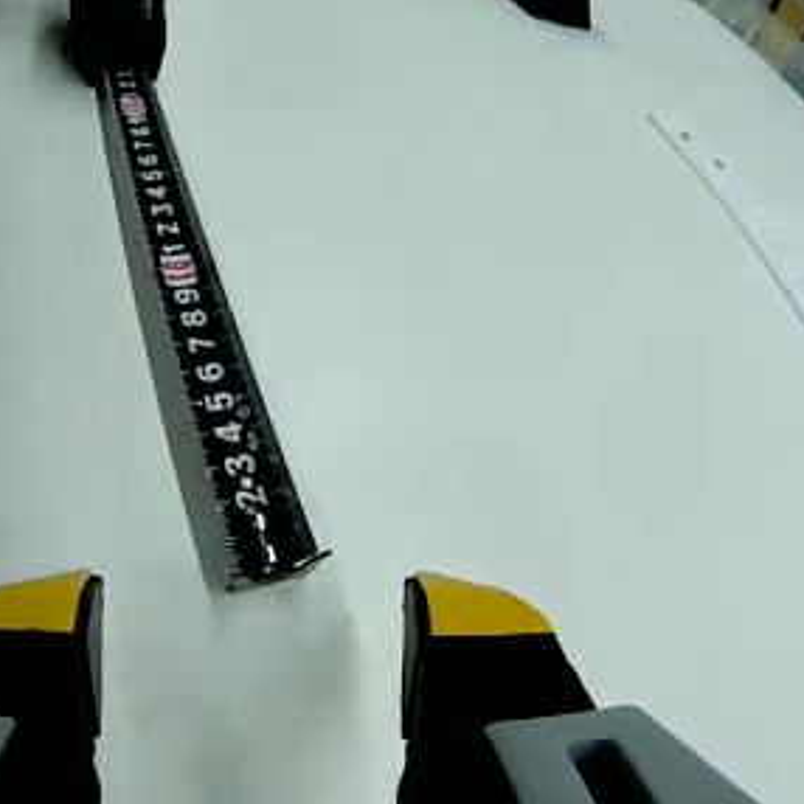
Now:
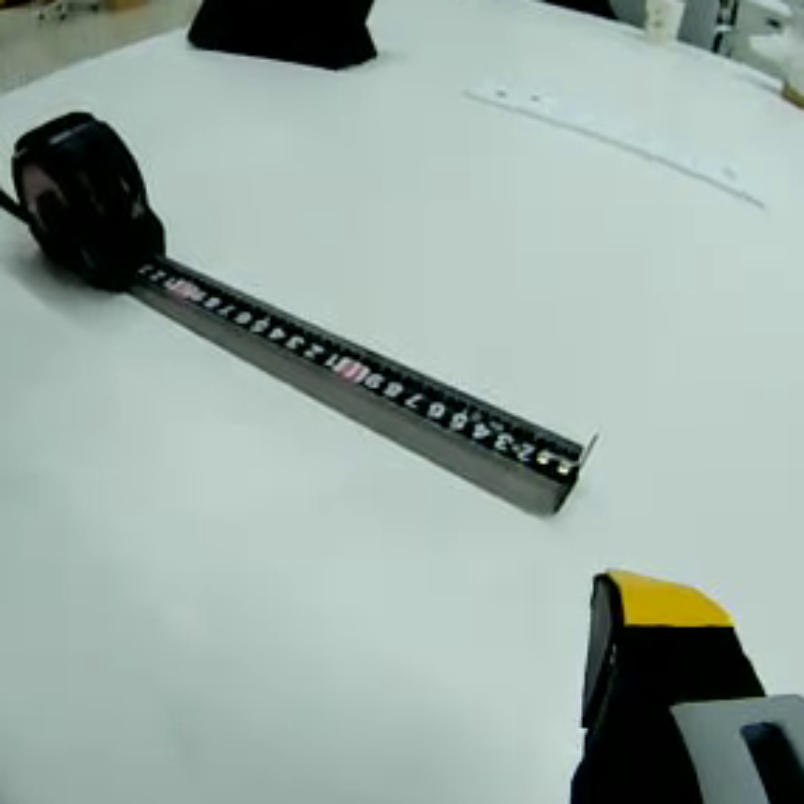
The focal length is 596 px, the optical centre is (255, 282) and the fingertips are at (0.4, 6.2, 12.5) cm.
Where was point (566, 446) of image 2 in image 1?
[298, 531]
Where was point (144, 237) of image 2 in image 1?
[139, 42]
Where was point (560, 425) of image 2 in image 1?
[314, 507]
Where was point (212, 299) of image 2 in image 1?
[143, 128]
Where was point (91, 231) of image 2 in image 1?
[91, 12]
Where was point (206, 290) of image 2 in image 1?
[148, 119]
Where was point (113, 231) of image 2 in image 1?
[107, 21]
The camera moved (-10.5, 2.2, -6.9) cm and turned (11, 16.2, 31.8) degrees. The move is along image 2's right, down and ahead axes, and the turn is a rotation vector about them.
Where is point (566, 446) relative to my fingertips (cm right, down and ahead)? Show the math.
Same point in image 1: (298, 531)
Lens distortion: too large to triangulate
Depth: about 19.9 cm
Right of the camera: about 11.9 cm
Down from the camera: about 6.2 cm
From the fingertips = (right, down, depth) - fingertips = (11.9, 6.2, 19.9) - (0.4, 6.2, 12.5) = (11.5, 0.0, 7.4) cm
Between the fingers? no
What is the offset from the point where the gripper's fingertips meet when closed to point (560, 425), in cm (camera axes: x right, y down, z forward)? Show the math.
Same point in image 1: (314, 507)
Lens distortion: too large to triangulate
Depth: about 22.2 cm
Right of the camera: about 12.8 cm
Down from the camera: about 6.0 cm
From the fingertips = (right, down, depth) - fingertips = (12.8, 6.0, 22.2) - (0.4, 6.2, 12.5) = (12.4, -0.2, 9.7) cm
Between the fingers? no
